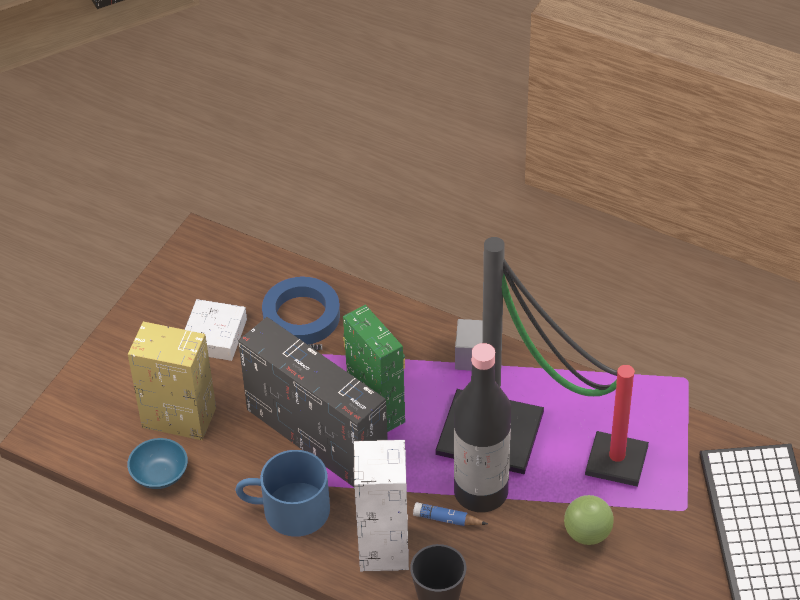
Question: how far is the box located at <218, 326> from the cup located at <438, 572> in real life
Report lengths in centimetres. Roughly is fine. Say it as you would aloud.
Answer: Fifty-four centimetres.

Question: I want to know how far the marker located at <445, 515> is from the camera. Report lengths in centimetres. Roughly is fine. Say it as you would aloud.
Answer: Two hundred seventy-two centimetres.

Question: Which one's nearer, the point at <412, 205> or the cup located at <438, 572>?
Answer: The cup located at <438, 572>.

Question: Tell me how far it is between the point at <739, 222> and the bowl located at <157, 463>. Report lengths in centimetres. Roughly is fine. Say it as you would aloud.
Answer: One hundred seventy-two centimetres.

Question: What distance is the box located at <218, 326> from the camera at? Report lengths in centimetres. Roughly is fine. Say it as you would aloud.
Answer: Two hundred ninety-four centimetres.

Question: Tell me the distance between the camera and the bowl located at <157, 463>. Report lengths in centimetres. Roughly is fine. Say it as you would aloud.
Answer: Two hundred eighty-one centimetres.

Question: Estimate, in the real 3D scene, the distance from the marker located at <445, 515> to the point at <591, 531>. Report lengths in centimetres. Roughly is fine. Say it as you would aloud.
Answer: Twenty centimetres.

Question: Identify the one closer to the camera: the point at <490, 544> or the point at <739, 222>.
Answer: The point at <490, 544>.

